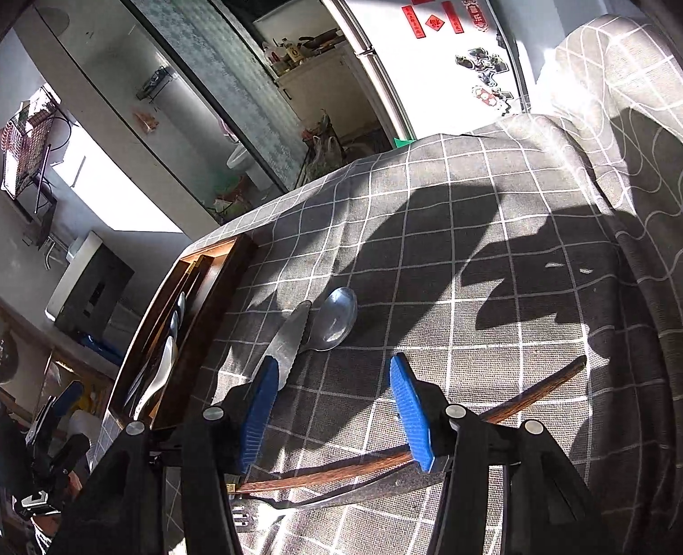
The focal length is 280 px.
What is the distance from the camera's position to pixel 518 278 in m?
0.15

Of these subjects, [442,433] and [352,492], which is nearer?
[442,433]

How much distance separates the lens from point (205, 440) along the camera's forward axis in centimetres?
5.9

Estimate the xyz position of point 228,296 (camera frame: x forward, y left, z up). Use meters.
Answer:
(0.292, 0.126, -0.021)

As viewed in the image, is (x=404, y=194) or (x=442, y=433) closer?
(x=442, y=433)

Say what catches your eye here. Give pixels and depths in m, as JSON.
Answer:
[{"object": "wooden chopstick", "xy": [533, 396], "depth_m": 0.105}, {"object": "steel spoon", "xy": [335, 320], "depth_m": 0.192}, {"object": "fork", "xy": [249, 515], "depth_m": 0.127}, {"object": "serrated knife", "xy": [285, 340], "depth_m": 0.213}]

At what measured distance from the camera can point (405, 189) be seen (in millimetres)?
259

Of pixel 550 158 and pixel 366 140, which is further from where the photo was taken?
pixel 366 140

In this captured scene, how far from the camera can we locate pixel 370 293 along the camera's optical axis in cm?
20.2

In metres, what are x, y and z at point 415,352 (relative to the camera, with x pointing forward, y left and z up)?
(0.156, -0.044, -0.044)

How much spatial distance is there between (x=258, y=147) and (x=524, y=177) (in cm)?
137.1

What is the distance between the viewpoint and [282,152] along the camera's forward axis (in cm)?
150.8

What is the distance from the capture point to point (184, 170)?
213.1 cm

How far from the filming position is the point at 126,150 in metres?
0.55

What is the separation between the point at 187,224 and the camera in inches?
29.23

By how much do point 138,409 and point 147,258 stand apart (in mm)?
795

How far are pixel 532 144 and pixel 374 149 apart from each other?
1611 mm

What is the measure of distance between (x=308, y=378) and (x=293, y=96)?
210.4 cm
